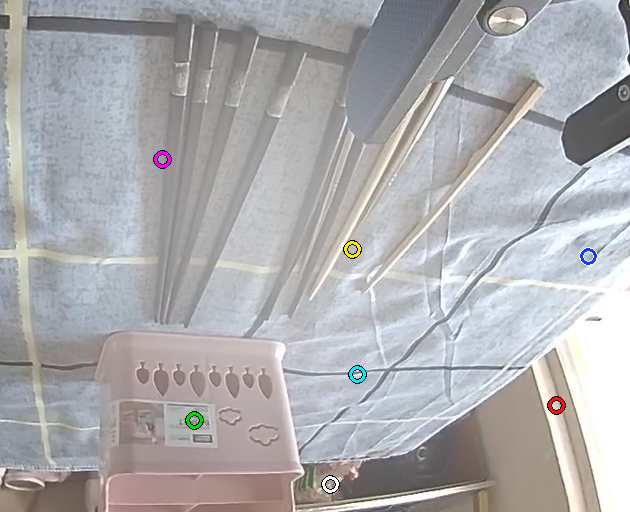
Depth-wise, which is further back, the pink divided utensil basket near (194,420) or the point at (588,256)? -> The point at (588,256).
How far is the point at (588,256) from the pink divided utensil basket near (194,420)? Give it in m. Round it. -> Approximately 0.35 meters.
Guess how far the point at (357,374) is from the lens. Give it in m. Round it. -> Approximately 0.54 meters.
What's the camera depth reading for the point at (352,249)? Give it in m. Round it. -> Approximately 0.36 meters.
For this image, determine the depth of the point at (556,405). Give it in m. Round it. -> Approximately 1.54 meters.
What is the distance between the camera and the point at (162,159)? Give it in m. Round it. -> Approximately 0.26 meters.
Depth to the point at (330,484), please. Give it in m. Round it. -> Approximately 1.52 meters.
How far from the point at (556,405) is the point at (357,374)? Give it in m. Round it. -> Approximately 1.28 meters.
